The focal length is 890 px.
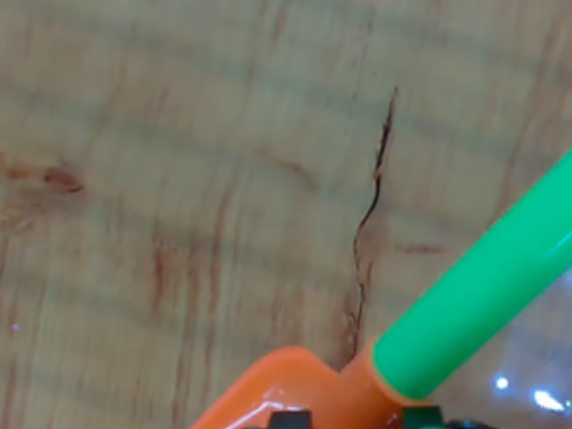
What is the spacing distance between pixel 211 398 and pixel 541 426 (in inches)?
5.90

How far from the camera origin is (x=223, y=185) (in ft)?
1.334

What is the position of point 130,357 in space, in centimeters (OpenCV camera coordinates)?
(-7.0, 6.4, 41.2)

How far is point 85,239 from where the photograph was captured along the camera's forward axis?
16.25 inches

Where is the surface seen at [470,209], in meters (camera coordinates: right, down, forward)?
(0.084, -0.002, 0.396)

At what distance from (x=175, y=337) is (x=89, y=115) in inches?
4.26

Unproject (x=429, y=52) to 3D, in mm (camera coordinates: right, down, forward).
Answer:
(65, -73, 396)

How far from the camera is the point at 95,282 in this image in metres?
0.413

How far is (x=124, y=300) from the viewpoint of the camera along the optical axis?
41.2 centimetres

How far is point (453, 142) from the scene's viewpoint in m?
0.396

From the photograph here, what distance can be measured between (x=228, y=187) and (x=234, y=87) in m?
0.046

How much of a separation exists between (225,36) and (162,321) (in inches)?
5.21

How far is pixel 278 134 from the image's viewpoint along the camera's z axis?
404 millimetres

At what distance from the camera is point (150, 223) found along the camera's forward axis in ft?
1.346

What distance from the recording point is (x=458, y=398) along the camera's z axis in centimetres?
39.9

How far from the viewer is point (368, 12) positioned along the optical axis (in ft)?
1.307

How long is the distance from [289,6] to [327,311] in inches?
5.48

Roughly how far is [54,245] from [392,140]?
0.160 metres
